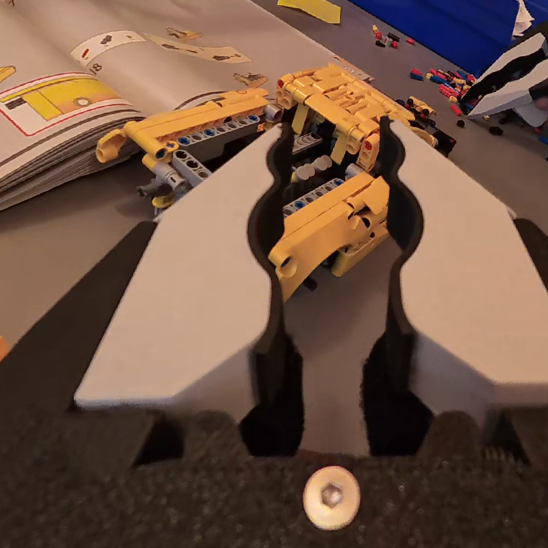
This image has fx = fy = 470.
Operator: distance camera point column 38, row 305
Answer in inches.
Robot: I'd say 8.4 in.
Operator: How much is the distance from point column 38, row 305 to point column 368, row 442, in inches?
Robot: Somewhere around 5.7 in.
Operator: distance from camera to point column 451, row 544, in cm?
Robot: 5.1 cm, roughly.
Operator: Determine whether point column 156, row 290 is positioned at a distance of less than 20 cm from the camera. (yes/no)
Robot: Yes
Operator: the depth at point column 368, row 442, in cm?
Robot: About 20.7 cm.
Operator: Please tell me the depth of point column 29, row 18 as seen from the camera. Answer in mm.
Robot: Roughly 315 mm from the viewpoint.
